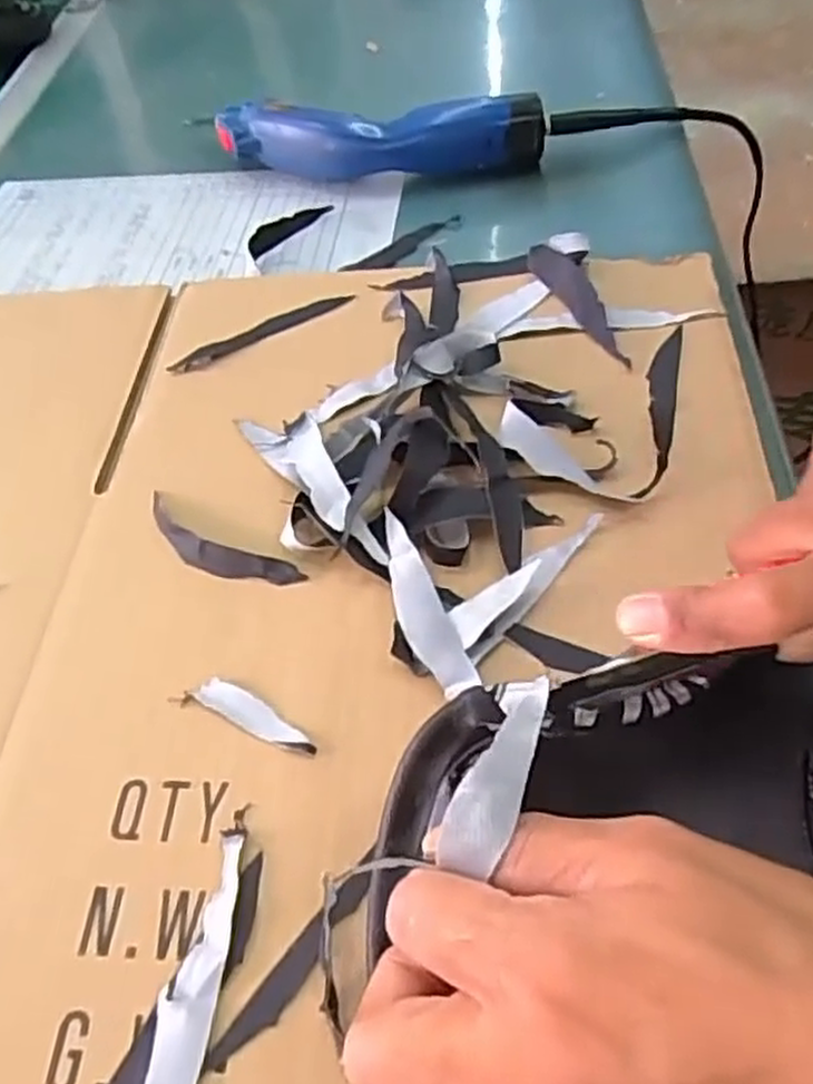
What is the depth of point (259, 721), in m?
0.300
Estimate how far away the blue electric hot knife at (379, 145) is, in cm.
55.3
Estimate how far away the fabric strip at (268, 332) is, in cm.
43.6
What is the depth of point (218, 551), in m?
0.344
